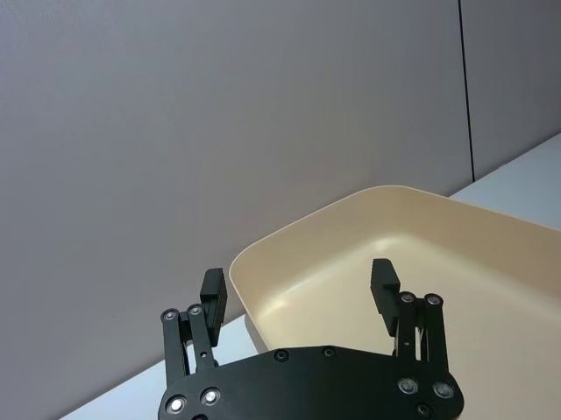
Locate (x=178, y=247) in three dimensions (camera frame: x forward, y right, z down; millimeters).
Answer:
(365, -109, 45)

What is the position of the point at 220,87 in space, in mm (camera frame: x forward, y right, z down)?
(342, -61, -116)

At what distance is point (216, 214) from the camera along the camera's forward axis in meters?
0.375

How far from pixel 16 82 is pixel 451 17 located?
1.609ft

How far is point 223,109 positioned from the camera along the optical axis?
1.144 ft

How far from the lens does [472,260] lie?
36.0 cm

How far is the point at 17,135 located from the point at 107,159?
0.224 feet

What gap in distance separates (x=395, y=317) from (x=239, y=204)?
255 mm

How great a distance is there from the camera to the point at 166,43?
31.0 centimetres

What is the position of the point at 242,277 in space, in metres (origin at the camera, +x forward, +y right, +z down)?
(0.377, -0.043, 0.080)

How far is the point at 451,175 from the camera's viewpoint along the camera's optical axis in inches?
20.68

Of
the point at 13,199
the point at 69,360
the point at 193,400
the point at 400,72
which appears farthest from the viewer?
the point at 400,72

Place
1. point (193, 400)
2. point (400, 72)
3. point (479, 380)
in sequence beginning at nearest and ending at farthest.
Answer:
point (193, 400), point (479, 380), point (400, 72)

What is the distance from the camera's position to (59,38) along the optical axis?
275 mm

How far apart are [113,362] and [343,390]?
1.120 feet

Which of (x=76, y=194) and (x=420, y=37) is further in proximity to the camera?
(x=420, y=37)

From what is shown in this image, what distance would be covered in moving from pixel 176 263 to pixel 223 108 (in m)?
0.171

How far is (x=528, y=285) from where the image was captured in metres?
0.313

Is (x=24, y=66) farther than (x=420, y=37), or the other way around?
(x=420, y=37)

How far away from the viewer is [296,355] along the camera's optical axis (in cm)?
12.3

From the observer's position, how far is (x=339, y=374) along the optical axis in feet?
0.378

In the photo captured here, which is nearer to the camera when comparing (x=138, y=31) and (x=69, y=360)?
(x=138, y=31)

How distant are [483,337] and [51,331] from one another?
1.300 ft
